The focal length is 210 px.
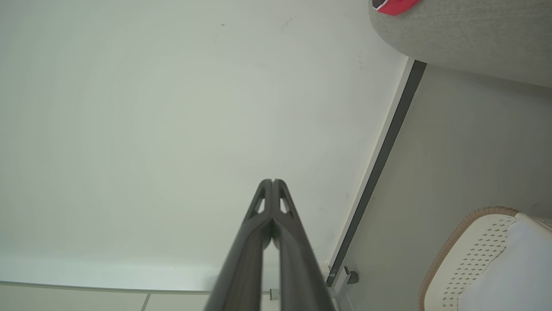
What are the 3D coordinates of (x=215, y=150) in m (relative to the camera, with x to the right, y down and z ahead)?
(-0.206, -0.072, 0.726)

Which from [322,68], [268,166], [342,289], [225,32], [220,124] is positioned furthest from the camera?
[342,289]

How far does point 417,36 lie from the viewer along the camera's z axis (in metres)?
0.260

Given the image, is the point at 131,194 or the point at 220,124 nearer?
the point at 220,124

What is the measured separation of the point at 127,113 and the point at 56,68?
0.209 metres

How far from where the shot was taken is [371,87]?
2.113ft

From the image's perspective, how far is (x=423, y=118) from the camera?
2.047 ft

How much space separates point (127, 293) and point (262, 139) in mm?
840

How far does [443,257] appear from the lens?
15.05 inches

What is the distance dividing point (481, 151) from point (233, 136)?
654 mm

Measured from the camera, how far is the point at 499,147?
41.6 cm

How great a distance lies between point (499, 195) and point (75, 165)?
3.928 feet

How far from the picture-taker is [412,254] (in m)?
0.639

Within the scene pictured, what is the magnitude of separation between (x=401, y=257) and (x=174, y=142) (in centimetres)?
84.2

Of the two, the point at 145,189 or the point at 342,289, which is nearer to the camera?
the point at 145,189

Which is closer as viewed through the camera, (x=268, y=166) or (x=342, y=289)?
(x=268, y=166)

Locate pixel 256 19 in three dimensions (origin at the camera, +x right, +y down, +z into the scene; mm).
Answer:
(-48, -389, 534)

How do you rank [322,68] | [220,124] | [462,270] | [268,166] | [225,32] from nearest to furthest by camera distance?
[462,270], [225,32], [322,68], [220,124], [268,166]

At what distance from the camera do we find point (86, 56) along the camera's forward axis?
21.55 inches

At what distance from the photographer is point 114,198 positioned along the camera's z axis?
79.8 cm

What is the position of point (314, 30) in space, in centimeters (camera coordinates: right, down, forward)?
(10.3, -37.4, 55.4)

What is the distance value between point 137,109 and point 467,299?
3.134 ft

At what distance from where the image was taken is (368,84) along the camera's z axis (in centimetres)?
63.9
